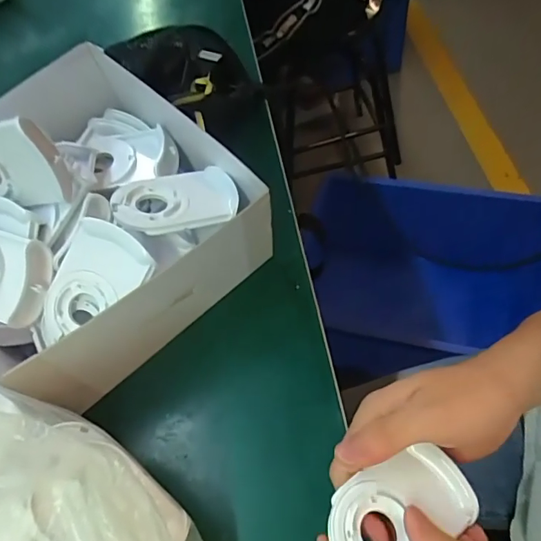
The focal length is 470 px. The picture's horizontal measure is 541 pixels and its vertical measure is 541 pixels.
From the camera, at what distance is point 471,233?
3.871ft

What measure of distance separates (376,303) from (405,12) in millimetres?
1053

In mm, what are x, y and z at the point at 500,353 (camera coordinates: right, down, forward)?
(135, 49, 269)

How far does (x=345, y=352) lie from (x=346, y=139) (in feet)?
2.178

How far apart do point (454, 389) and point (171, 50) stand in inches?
16.58

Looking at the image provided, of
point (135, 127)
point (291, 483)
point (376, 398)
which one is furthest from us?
point (135, 127)

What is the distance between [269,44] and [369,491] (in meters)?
1.023

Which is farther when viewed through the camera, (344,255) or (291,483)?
(344,255)

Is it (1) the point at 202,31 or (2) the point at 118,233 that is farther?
(1) the point at 202,31

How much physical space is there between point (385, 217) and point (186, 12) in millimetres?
698

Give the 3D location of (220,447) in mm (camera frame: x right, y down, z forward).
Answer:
(-34, 121, 314)

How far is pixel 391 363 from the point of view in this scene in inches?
41.58

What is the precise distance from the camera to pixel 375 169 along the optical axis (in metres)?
1.530

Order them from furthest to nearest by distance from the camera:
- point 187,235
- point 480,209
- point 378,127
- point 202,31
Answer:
point 378,127 → point 480,209 → point 202,31 → point 187,235

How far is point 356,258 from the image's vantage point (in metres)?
1.250

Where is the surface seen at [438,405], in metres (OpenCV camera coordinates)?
(0.088, 0.071, 0.240)

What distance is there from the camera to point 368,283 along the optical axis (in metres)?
1.244

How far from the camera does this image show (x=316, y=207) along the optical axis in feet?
3.957

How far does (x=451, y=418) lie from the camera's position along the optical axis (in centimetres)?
23.8

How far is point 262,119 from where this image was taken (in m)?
0.471

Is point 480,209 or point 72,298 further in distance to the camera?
point 480,209

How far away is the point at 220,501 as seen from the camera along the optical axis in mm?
297

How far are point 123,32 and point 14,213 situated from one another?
522 mm
